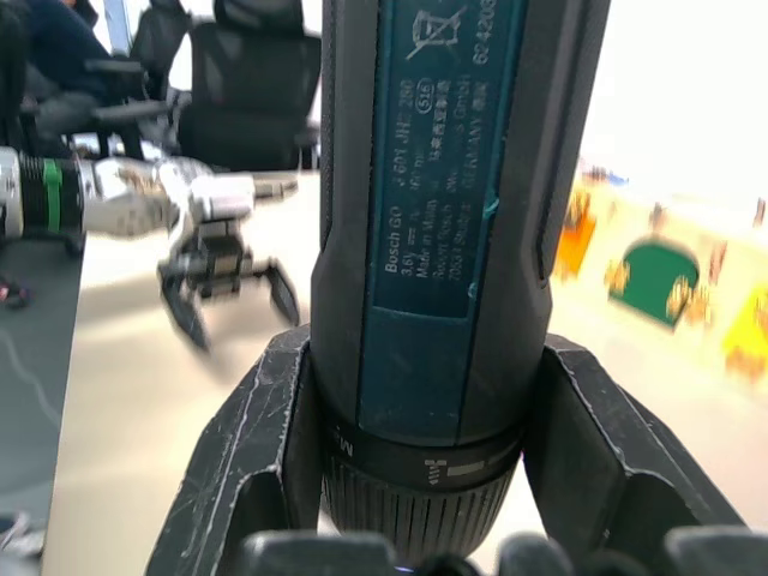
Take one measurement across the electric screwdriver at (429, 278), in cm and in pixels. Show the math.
Actual size: about 3.2 cm
Edges: (314, 274), (547, 284)
Size in the image = sqrt((547 - 314)^2 + (284 - 274)^2) = 233 px
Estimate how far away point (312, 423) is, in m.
0.071
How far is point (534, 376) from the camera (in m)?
0.073
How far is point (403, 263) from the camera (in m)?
0.061
